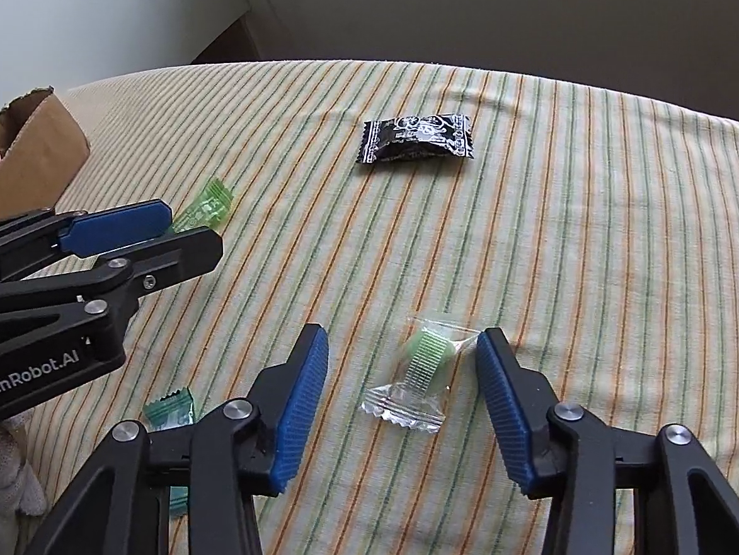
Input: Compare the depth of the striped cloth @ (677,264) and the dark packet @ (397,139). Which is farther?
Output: The dark packet.
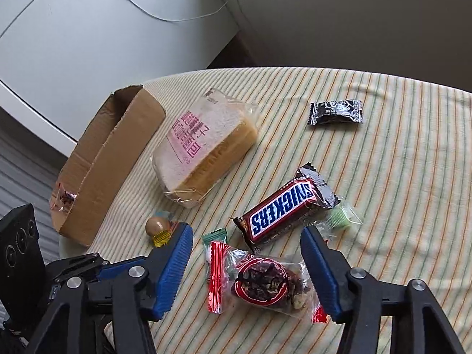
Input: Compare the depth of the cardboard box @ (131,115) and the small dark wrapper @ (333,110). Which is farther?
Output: The cardboard box.
